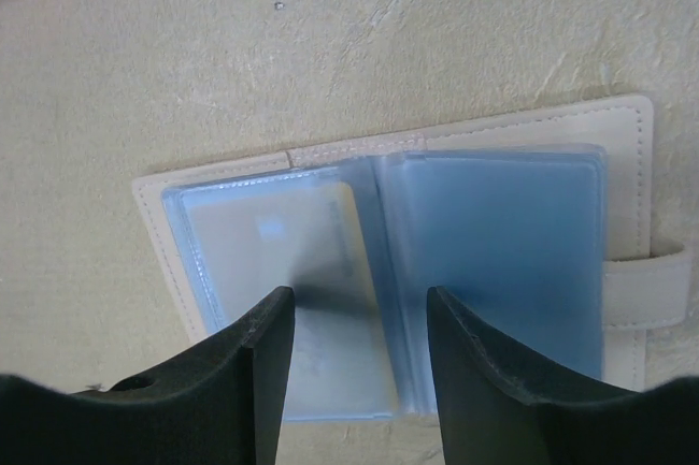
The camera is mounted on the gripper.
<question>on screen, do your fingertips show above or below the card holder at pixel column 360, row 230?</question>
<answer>Below.</answer>
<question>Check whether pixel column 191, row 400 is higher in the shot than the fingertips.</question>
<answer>No.</answer>
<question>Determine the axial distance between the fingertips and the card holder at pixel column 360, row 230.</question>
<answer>Roughly 14 millimeters.</answer>
